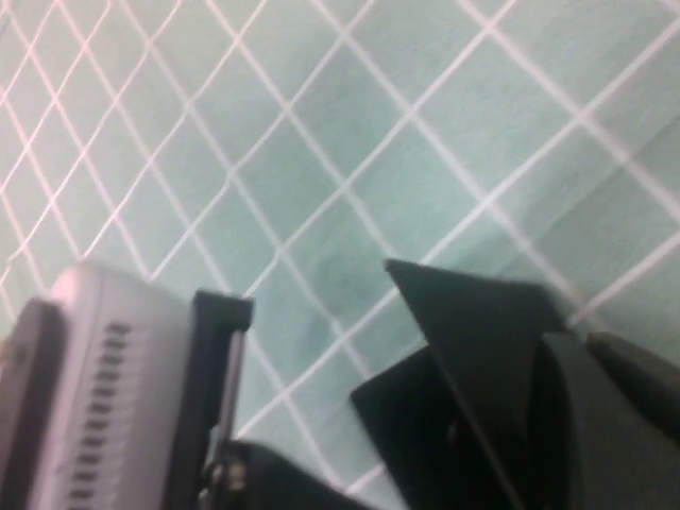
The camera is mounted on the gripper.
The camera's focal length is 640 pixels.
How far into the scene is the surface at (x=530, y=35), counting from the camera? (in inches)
8.6 in

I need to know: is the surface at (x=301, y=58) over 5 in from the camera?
yes

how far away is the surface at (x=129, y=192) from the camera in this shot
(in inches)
13.6 in

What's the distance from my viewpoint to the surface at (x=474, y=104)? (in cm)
23.0 cm

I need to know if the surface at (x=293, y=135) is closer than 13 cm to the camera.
no

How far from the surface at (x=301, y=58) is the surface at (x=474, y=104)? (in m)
0.088 m

